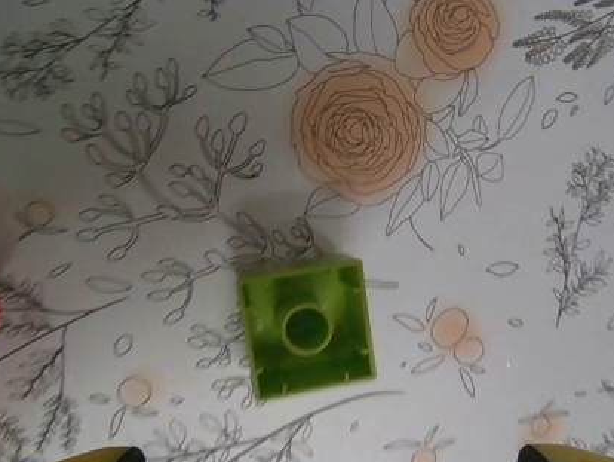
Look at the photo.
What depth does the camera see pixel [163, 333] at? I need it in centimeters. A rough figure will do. ~16 cm
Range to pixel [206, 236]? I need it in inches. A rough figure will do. ~6 in
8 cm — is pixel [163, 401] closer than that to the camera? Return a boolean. false
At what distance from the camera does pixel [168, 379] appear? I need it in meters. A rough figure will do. ~0.16 m
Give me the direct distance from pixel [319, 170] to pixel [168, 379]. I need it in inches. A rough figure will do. ~3 in
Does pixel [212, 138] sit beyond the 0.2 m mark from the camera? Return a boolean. false
